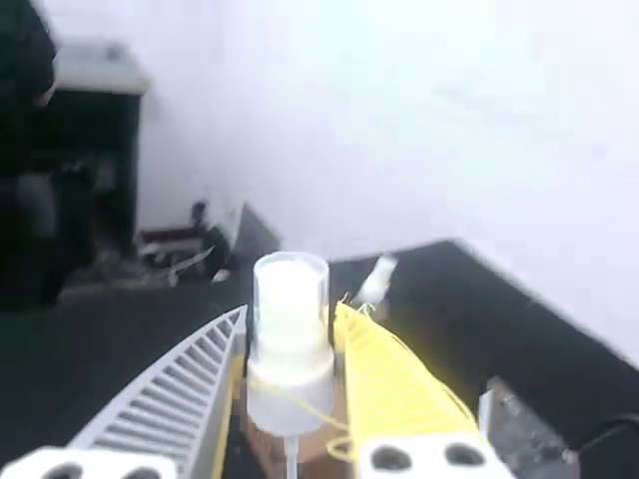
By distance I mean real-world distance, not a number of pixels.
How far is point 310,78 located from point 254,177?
1.642ft

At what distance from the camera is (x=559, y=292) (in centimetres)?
71.2

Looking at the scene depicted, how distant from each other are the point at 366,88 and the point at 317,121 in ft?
0.74

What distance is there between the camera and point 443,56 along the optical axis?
83.5 cm

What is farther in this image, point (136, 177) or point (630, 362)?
point (136, 177)

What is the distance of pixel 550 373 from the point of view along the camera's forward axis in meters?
0.58

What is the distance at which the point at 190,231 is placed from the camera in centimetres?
211.7

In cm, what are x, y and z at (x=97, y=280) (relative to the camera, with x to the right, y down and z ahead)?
(-83.6, 19.3, 182.6)

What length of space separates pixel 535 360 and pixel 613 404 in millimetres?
95

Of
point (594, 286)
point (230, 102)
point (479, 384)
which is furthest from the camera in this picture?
point (230, 102)

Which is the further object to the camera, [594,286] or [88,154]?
[88,154]

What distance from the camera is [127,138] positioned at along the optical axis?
191.7cm

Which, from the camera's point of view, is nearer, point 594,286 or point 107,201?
point 594,286

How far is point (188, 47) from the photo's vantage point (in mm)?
1748

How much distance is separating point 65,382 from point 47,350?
0.05m

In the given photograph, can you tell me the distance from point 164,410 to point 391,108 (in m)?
0.96

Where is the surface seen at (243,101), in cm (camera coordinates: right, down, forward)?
(-22.1, -46.1, 159.2)

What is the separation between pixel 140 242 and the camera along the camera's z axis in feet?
6.73

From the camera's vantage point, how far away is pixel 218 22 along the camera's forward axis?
157.8 cm

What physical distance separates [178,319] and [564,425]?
0.45 metres

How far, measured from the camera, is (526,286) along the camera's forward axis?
756 millimetres

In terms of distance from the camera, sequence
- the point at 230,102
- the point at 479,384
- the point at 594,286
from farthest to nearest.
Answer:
the point at 230,102 → the point at 594,286 → the point at 479,384

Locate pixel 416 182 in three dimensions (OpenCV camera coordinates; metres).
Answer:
(0.230, -0.106, 0.946)
